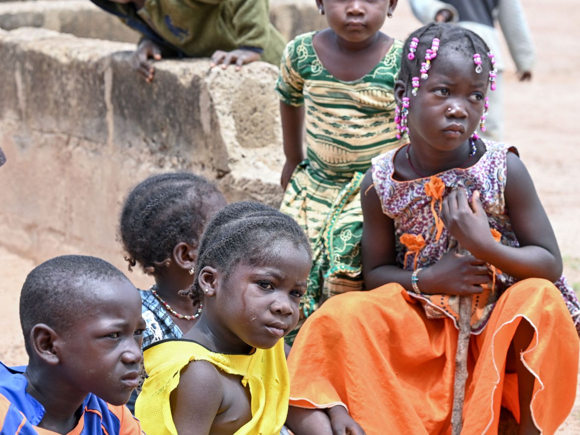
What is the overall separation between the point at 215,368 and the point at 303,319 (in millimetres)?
2086

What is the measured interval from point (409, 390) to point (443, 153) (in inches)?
31.1

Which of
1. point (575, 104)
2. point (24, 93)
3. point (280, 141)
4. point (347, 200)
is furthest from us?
point (575, 104)

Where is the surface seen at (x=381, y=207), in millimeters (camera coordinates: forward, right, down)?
(5607, 307, -33)

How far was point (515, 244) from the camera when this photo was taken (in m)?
5.55

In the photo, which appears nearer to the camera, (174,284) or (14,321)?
(174,284)

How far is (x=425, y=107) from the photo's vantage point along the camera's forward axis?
17.3 feet

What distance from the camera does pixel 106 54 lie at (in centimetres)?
859

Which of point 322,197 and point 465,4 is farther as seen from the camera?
point 465,4

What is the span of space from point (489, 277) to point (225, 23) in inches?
125

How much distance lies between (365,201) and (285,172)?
1373 millimetres

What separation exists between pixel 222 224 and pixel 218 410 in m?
0.54

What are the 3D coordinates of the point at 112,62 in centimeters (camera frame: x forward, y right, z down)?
(846, -90, -79)

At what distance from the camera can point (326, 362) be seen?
524 cm

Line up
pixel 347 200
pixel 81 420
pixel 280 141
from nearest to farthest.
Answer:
pixel 81 420 < pixel 347 200 < pixel 280 141

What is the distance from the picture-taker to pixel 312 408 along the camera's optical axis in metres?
5.10

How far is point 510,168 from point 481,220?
27 cm

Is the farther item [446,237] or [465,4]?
[465,4]

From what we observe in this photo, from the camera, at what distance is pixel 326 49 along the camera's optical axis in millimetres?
6448

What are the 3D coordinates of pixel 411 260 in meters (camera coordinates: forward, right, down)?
(5.66, 0.41, 0.15)

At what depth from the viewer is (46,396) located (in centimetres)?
375

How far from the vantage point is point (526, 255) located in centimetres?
519

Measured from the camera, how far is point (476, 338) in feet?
17.7
